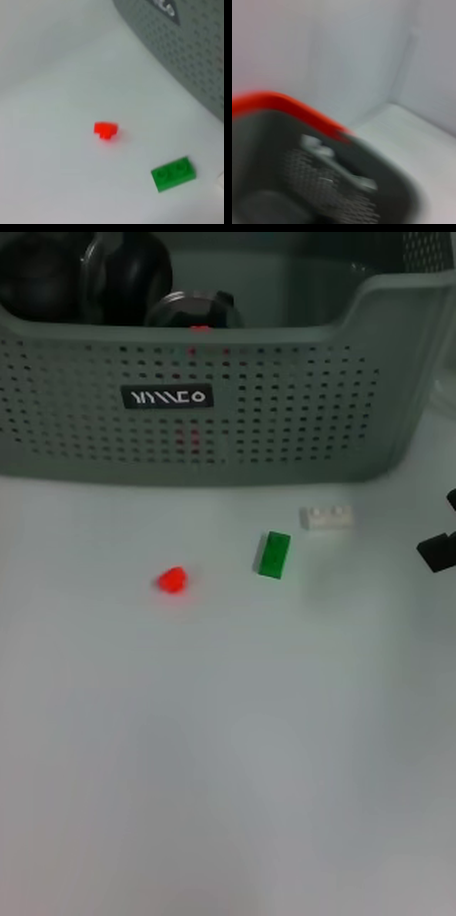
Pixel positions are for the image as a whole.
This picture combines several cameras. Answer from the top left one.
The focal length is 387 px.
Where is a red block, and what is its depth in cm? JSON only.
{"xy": [105, 129], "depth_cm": 33.7}
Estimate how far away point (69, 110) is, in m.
0.376
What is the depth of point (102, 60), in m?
0.401
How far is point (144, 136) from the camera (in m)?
0.334
